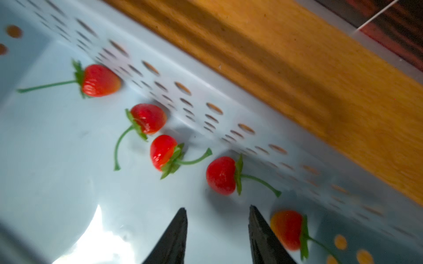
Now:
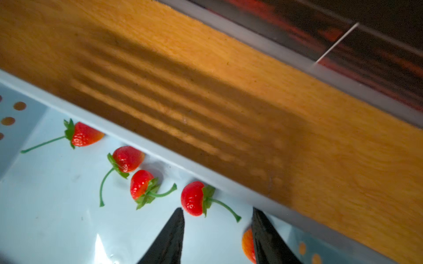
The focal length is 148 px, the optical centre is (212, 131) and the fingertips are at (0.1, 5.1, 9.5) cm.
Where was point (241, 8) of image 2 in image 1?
out of view
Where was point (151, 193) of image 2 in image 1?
[177, 160]
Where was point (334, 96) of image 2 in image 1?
[378, 66]
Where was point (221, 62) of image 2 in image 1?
[257, 13]
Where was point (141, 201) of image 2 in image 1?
[167, 169]
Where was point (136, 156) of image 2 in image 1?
[158, 116]
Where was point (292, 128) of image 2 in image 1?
[331, 96]
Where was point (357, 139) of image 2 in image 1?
[398, 114]
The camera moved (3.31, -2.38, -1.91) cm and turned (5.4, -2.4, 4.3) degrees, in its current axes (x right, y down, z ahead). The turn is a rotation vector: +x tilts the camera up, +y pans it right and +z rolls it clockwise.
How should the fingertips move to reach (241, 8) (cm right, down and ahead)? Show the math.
In image 1: out of view, so can't triangulate
Depth by eye ≈ 18.6 cm
Right of the camera ≈ 3.7 cm
Down from the camera ≈ -14.4 cm
Offset = (right, down, depth) - fingertips = (3.7, -14.4, 18.6) - (0.1, 5.1, 9.5) = (3.6, -19.5, 9.1) cm
Would closing now pinch that exact spot? no
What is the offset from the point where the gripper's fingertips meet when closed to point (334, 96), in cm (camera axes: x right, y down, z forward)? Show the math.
In image 1: (378, 66)
Lens distortion: small
Corrected for the turn = (378, 66) rotated by (-5.4, 2.4, -4.3) degrees = (380, 67)
Shift in x = 380 - 334 = 46 px
Pixels from centre = 380 - 212 = 168 px
Depth = (focal length · move right - pixels from centre · move ahead) / shift = (148 · 3.31 - 168 · (-1.91)) / 46 = (489.88 - (-320.88)) / 46 = 810.76 / 46 = 17.6 cm
Right of the camera ≈ 14.6 cm
Down from the camera ≈ -3.9 cm
Offset = (right, down, depth) - fingertips = (14.6, -3.9, 17.6) - (0.1, 5.1, 9.5) = (14.5, -9.0, 8.1) cm
Would closing now pinch that exact spot? no
